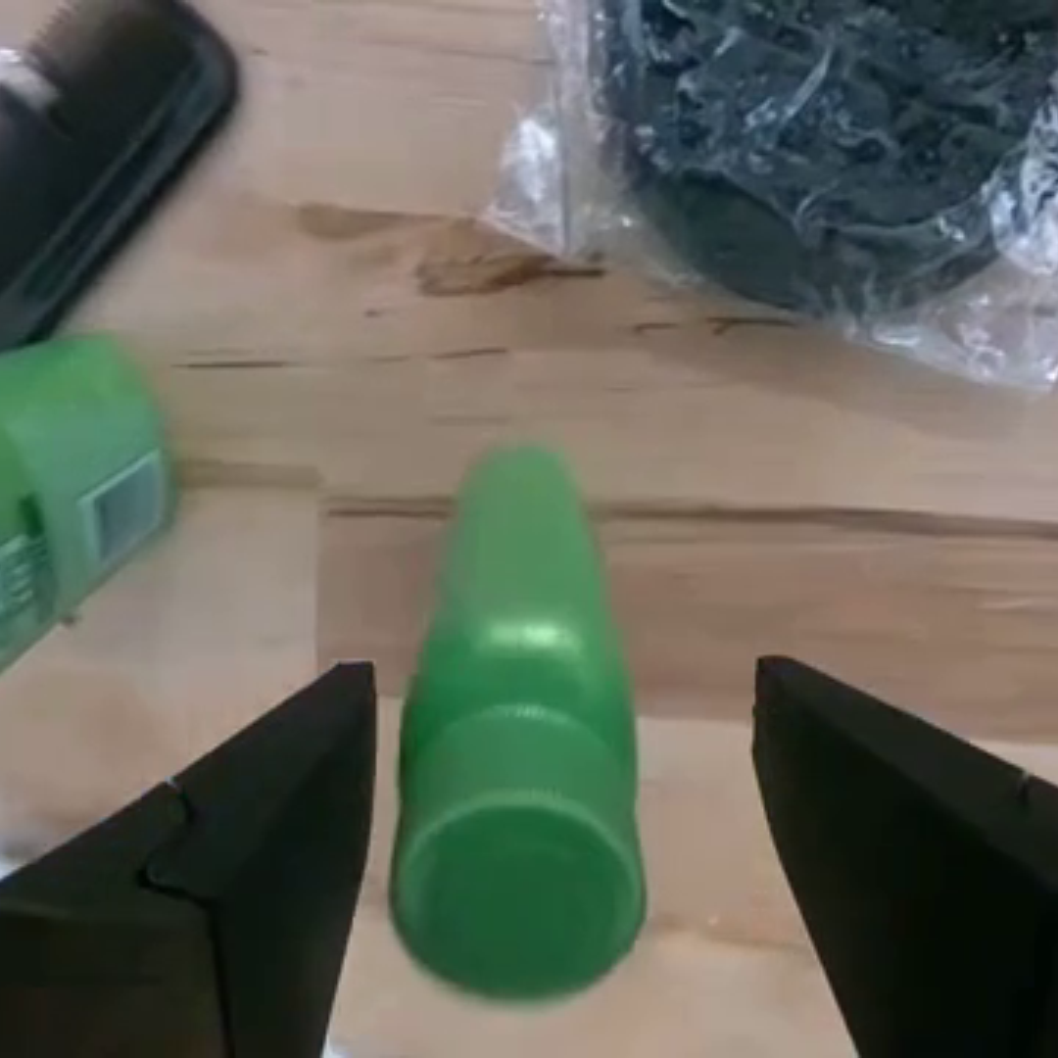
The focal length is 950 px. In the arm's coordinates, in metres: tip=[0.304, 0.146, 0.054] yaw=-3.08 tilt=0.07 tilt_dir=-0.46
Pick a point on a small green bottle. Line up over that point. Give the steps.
Small green bottle: at (515, 721)
Where the gripper would land: (578, 689)
Offset right in the image ≈ -0.006 m
Offset up in the image ≈ 0.008 m, ignoring height (the point only appears below the landing spot because of the viewpoint)
Image right, in the arm's axes = (cos(yaw), sin(yaw)) = (cos(-3.08), sin(-3.08)) = (-0.998, -0.062)
Image up, in the arm's axes = (-sin(yaw), cos(yaw)) = (0.062, -0.998)
Move = offset right * image right + offset up * image up = -0.006 * (-0.998, -0.062) + 0.008 * (0.062, -0.998) = (0.006, -0.008) m
Goal = tip + move = (0.304, 0.146) + (0.006, -0.008) = (0.310, 0.138) m
Distance to move = sqrt(0.006^2 + (-0.008)^2) = 0.010 m
Already lined up (within 0.02 m)? 0.010 < 0.02, so yes
